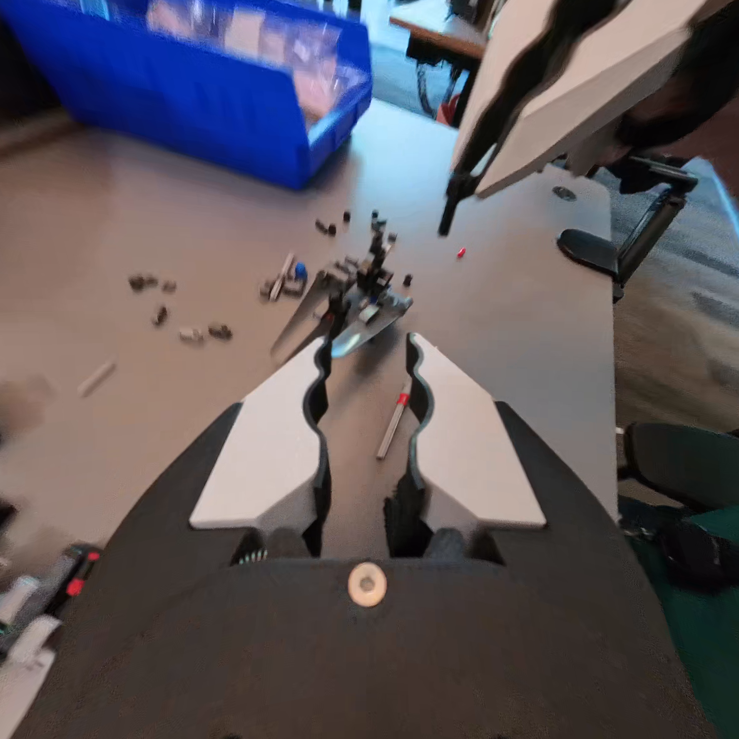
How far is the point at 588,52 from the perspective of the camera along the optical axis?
0.097m

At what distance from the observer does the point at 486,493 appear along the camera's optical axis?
0.067 metres

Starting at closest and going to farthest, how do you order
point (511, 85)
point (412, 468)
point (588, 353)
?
1. point (412, 468)
2. point (511, 85)
3. point (588, 353)

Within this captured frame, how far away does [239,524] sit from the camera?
6.2 cm

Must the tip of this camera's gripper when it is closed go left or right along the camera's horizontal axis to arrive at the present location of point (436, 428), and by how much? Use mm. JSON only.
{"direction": "right", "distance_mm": 18}

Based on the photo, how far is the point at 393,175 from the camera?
0.381 m

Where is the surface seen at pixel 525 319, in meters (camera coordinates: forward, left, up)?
(0.282, -0.142, 0.045)

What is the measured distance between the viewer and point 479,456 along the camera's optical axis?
0.248ft

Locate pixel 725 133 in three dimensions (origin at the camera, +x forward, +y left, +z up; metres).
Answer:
(0.152, -0.174, 0.115)

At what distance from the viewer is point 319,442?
0.079 meters

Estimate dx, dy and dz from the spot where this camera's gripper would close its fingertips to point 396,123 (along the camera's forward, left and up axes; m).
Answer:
(0.312, -0.040, 0.352)

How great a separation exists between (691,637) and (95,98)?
2.007ft

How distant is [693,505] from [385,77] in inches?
141.73

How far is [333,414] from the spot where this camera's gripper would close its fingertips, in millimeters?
74

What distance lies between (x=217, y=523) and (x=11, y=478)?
0.182m

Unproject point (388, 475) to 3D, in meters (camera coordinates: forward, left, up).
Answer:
(0.190, -0.011, -0.065)

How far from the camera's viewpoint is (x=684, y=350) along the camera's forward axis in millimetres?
1426

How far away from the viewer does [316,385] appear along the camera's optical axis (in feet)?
0.329

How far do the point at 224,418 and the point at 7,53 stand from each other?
1.593ft

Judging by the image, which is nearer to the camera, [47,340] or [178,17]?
[47,340]

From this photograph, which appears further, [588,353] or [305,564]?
[588,353]

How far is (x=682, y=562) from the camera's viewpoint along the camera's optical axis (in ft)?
0.579

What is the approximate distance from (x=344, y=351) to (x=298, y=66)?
39.8 cm

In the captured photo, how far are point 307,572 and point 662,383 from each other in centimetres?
175.2

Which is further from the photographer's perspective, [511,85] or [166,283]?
[166,283]

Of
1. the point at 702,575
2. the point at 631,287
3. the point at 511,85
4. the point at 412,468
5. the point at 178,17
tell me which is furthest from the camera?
the point at 631,287

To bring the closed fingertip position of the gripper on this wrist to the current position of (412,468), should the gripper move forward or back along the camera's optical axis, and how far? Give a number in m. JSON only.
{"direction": "back", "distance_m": 0.078}
